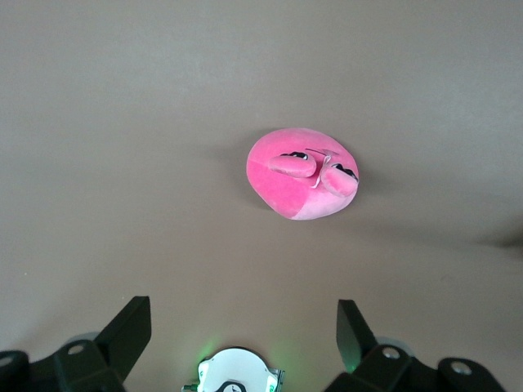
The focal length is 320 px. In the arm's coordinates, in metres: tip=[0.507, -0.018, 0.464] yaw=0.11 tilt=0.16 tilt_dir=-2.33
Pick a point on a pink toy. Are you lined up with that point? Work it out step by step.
Pink toy: pixel (302, 173)
Where the gripper would land: (282, 199)
Error right in the picture ≈ 0.030 m
Error up in the picture ≈ 0.046 m
Picture right, in the arm's axes = (cos(yaw), sin(yaw)) = (cos(0.11), sin(0.11)) = (0.994, 0.110)
Picture up, in the arm's axes = (-sin(yaw), cos(yaw)) = (-0.110, 0.994)
Move = error right × picture right + error up × picture up = 0.030 × (0.994, 0.110) + 0.046 × (-0.110, 0.994) = (0.025, 0.049) m
Target = tip + move = (0.507, -0.018) + (0.025, 0.049) = (0.532, 0.031) m
Length of the move = √(0.025² + 0.049²) = 0.055 m
Lined up (within 0.02 m)? 0.055 ≥ 0.02, so no
